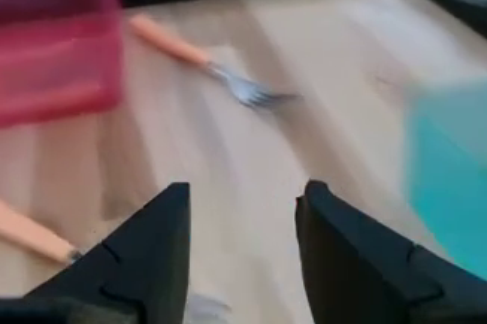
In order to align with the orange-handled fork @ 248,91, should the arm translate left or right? For the orange-handled fork @ 248,91, it's right.
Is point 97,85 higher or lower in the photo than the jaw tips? In the photo, point 97,85 appears higher than the jaw tips.
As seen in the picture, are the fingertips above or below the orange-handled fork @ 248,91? In the picture, the fingertips are below the orange-handled fork @ 248,91.
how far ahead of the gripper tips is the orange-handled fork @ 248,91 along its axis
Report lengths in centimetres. Estimated 28.6 centimetres.
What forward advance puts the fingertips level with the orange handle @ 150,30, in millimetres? 369 millimetres.
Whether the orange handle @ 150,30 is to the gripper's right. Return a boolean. False
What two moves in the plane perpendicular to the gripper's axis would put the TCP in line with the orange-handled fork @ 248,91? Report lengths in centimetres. Move 3.3 centimetres to the right and 6.2 centimetres down.
